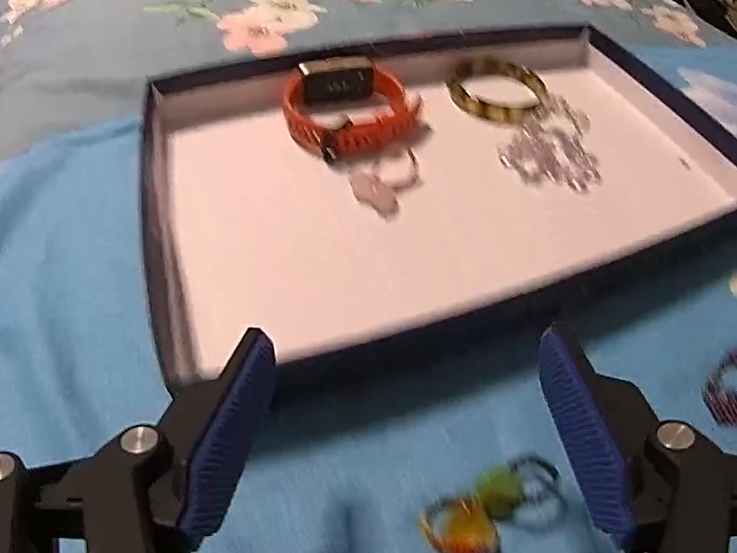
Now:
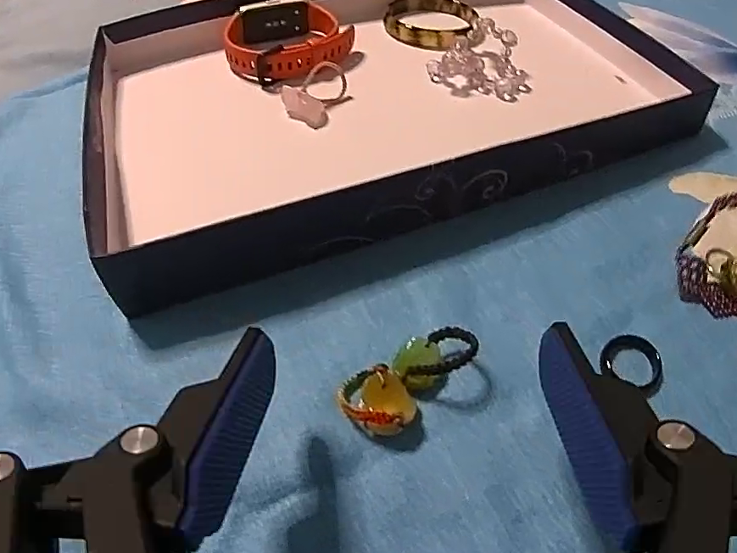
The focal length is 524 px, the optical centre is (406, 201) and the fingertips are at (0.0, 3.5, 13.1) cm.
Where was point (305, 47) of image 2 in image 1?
[374, 123]
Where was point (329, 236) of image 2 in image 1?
[407, 342]
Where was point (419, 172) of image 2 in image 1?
[500, 280]
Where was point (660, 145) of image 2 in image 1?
[722, 240]
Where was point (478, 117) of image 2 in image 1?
[552, 211]
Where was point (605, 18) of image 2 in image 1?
[669, 95]
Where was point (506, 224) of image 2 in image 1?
[579, 331]
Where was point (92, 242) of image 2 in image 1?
[161, 355]
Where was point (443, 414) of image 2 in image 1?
[520, 538]
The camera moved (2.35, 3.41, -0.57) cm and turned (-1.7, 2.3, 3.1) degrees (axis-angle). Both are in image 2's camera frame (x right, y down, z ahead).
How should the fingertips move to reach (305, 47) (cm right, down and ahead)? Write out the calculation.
In image 1: (374, 123)
Lens distortion: too large to triangulate
Estimated depth: about 25.6 cm
Right of the camera: about -5.1 cm
Down from the camera: about -7.9 cm
From the fingertips = (right, down, depth) - fingertips = (-5.1, -7.9, 25.6) - (0.0, 3.5, 13.1) = (-5.1, -11.4, 12.5) cm
Is that point where the fingertips would close? no
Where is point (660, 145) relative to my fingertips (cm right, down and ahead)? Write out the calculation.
In image 1: (722, 240)
Lens distortion: too large to triangulate
Estimated depth: about 24.5 cm
Right of the camera: about 13.0 cm
Down from the camera: about -2.9 cm
From the fingertips = (right, down, depth) - fingertips = (13.0, -2.9, 24.5) - (0.0, 3.5, 13.1) = (13.0, -6.4, 11.4) cm
Is that point where the fingertips would close? no
